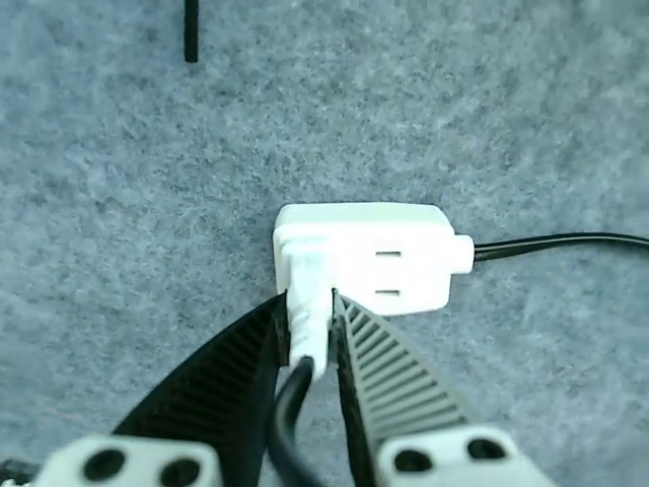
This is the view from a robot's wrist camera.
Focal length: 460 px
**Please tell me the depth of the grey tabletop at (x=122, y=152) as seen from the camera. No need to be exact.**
~4 in

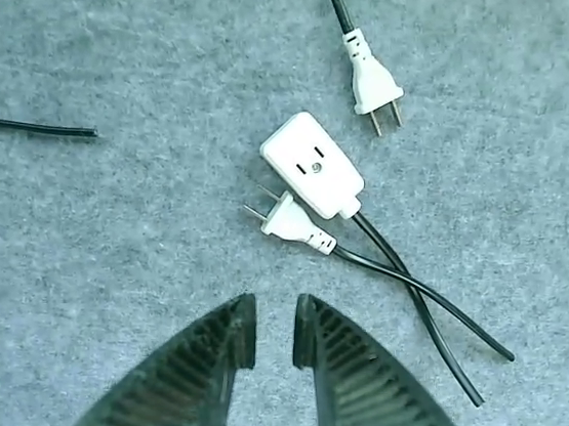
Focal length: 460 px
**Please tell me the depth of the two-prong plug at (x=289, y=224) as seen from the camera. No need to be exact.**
~9 in

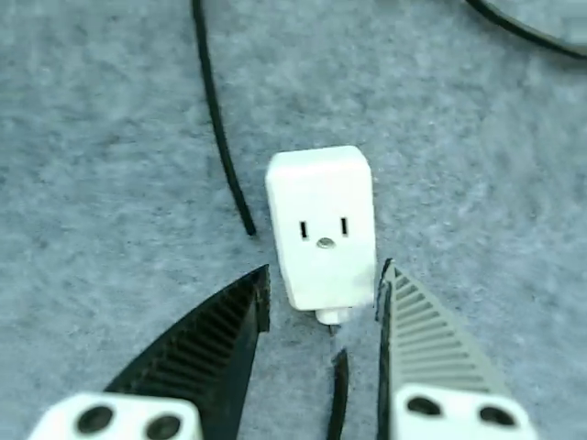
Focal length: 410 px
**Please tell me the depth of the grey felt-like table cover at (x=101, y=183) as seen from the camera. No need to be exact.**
~6 in

